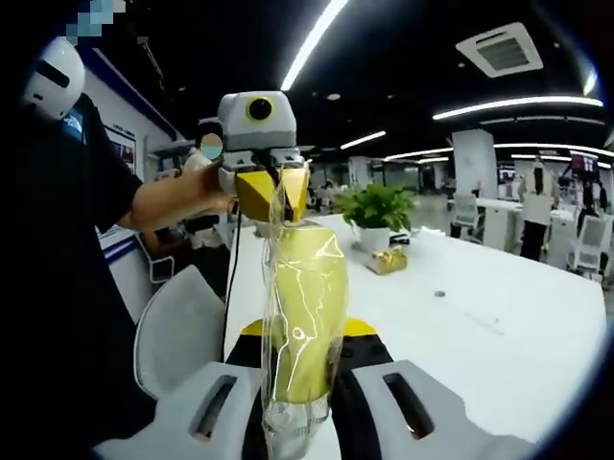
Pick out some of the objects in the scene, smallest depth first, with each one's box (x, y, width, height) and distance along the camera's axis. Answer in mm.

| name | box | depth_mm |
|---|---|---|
| white chair | [133, 265, 91, 134] | 322 |
| gold tissue pack | [366, 246, 42, 29] | 682 |
| green potted plant | [336, 184, 78, 69] | 799 |
| white chair | [136, 234, 39, 51] | 1587 |
| white chair | [451, 194, 31, 48] | 2482 |

